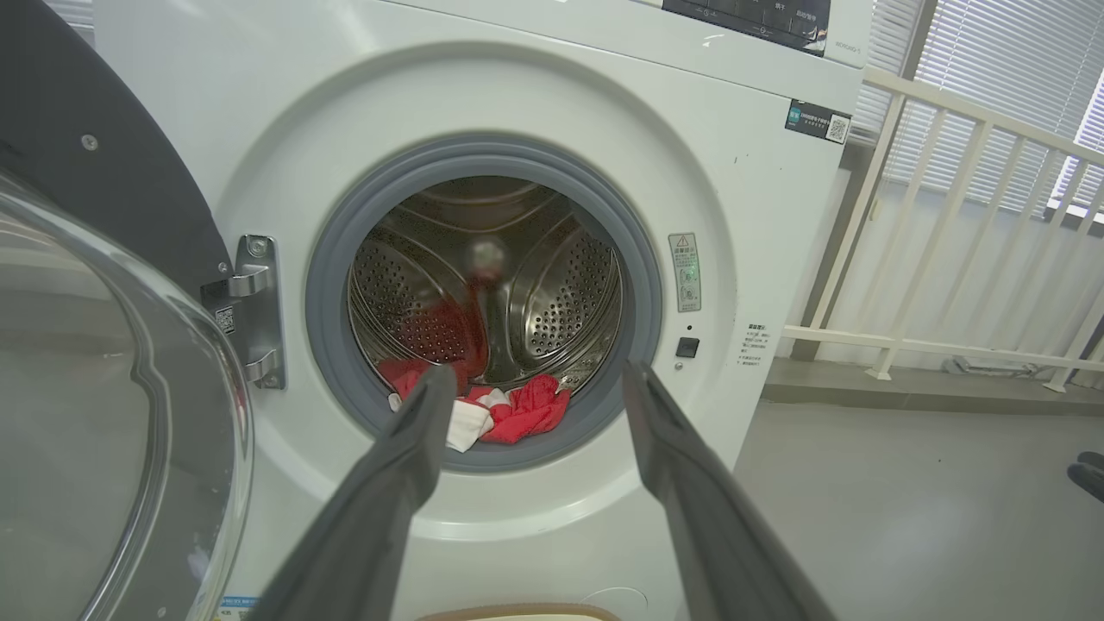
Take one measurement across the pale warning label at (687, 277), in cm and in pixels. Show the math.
True span ≈ 7.8 cm
Endpoints: (681, 233), (692, 312)
Span in pixels = √((692 − 681)² + (312 − 233)²) = 80 px
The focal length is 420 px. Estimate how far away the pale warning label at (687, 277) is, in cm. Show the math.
Depth = focal length × true span / span in pixels = 420 × 7.8 / 80 = 41.0 cm
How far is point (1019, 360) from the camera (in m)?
1.26
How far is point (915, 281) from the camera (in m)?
1.20
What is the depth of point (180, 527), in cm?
23.8
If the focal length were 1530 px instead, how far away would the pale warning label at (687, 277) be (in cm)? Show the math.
Depth = focal length × true span / span in pixels = 1530 × 7.8 / 80 = 149.2 cm
